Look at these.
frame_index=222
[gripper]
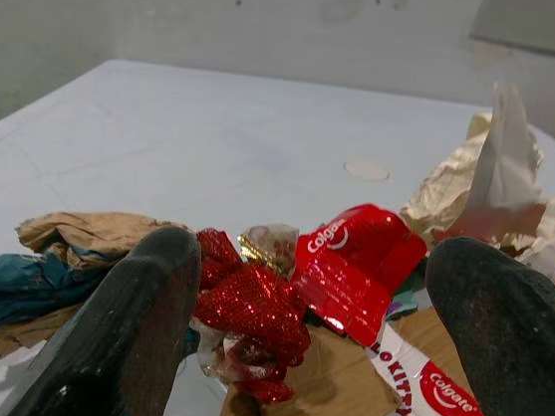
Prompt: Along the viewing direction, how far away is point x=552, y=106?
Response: 86 centimeters

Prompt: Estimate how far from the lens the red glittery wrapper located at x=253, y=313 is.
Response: 16 centimeters

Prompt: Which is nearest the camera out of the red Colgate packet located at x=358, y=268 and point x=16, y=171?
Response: the red Colgate packet located at x=358, y=268

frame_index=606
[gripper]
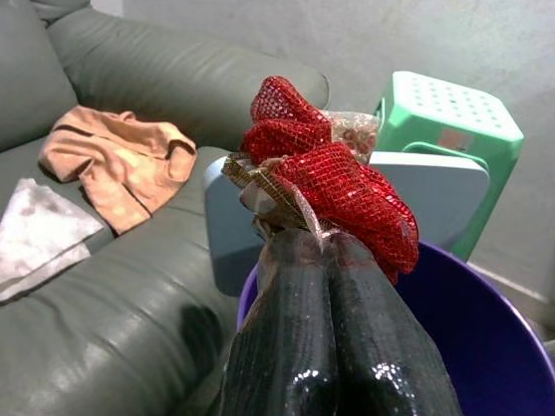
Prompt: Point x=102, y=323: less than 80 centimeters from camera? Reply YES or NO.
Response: YES

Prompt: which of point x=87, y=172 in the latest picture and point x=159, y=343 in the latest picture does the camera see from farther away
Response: point x=87, y=172 in the latest picture

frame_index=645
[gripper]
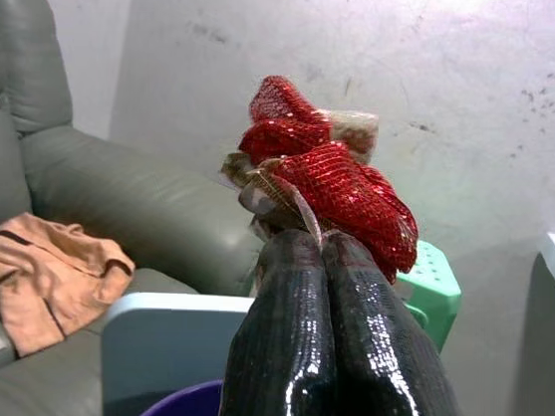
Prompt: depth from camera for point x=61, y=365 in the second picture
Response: 41 centimeters

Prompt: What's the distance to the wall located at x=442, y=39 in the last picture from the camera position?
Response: 95 centimeters

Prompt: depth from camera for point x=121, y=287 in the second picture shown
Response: 50 centimeters

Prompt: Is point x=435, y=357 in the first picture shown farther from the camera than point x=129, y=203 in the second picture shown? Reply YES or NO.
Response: NO

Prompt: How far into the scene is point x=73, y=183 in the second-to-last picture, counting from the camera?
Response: 66 centimeters

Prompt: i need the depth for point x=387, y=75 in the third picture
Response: 102 centimeters

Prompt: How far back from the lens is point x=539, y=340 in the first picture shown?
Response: 6 centimeters

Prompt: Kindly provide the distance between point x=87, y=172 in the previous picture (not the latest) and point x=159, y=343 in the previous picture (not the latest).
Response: 34 centimeters

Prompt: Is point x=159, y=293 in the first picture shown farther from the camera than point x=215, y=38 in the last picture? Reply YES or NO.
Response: NO

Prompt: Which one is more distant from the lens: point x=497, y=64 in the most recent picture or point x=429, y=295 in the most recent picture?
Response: point x=497, y=64 in the most recent picture

